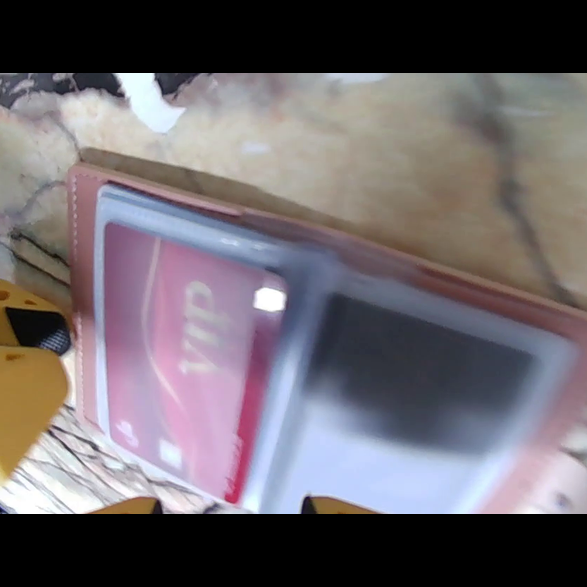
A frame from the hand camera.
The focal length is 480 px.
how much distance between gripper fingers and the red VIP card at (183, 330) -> 4.6 centimetres from the fingertips.
